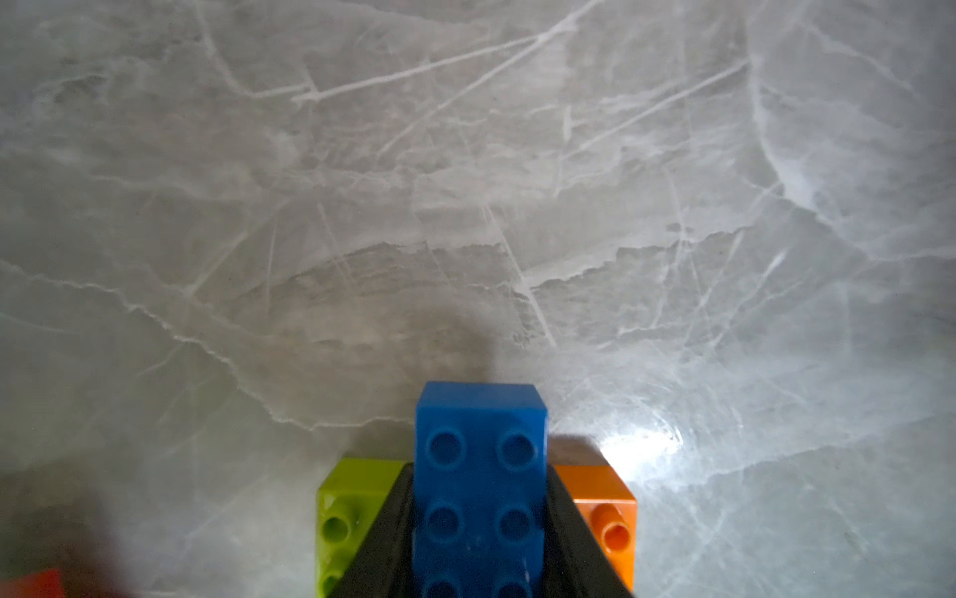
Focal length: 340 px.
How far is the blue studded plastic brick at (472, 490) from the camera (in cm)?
7.8
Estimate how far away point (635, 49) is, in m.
0.113
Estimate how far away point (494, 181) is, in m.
0.115
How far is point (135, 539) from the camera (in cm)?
11.8
